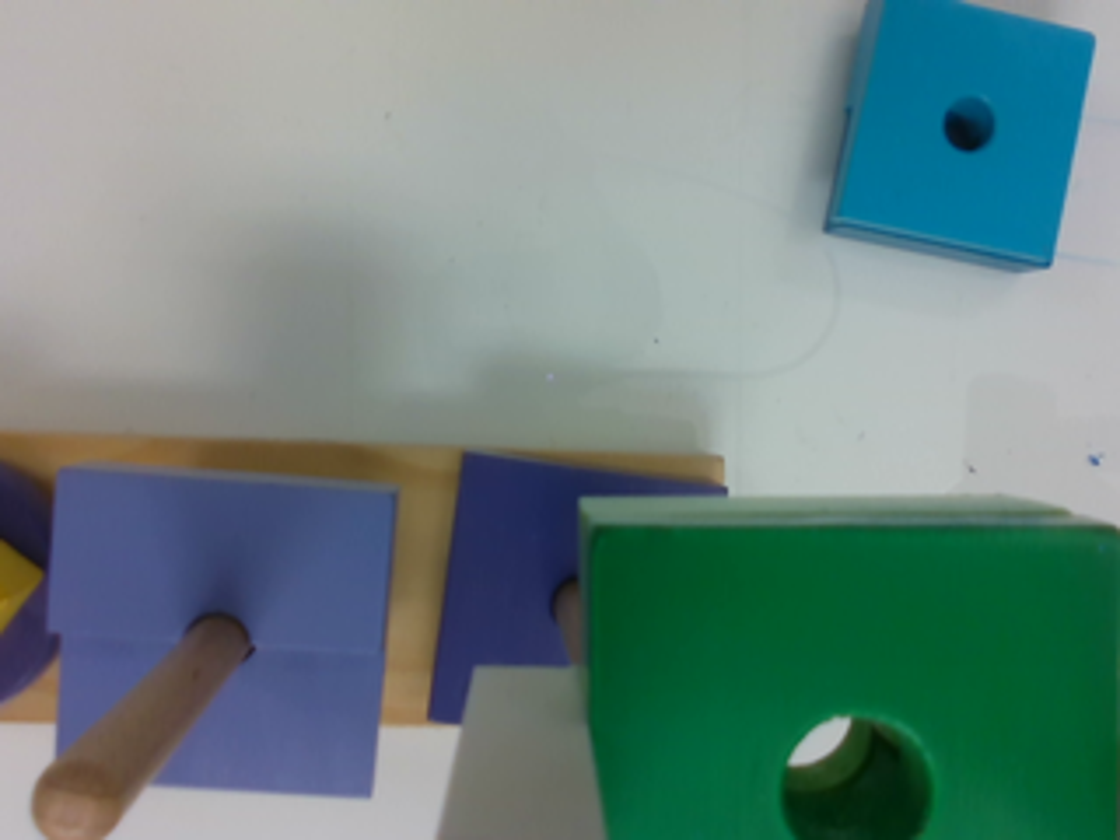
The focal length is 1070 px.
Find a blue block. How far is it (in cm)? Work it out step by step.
Position in the image: (967, 96)
Edge pixels: (849, 108), (1072, 153)
Size in pixels = √((1072 − 849)² + (153 − 108)²) = 227 px
Actual size ≈ 7.0 cm
Depth = focal length × actual size / size in pixels = 1070 × 7.0 / 227 = 33.0 cm
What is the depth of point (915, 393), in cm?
35.8
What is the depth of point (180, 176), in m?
0.34
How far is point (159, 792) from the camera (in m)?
0.34
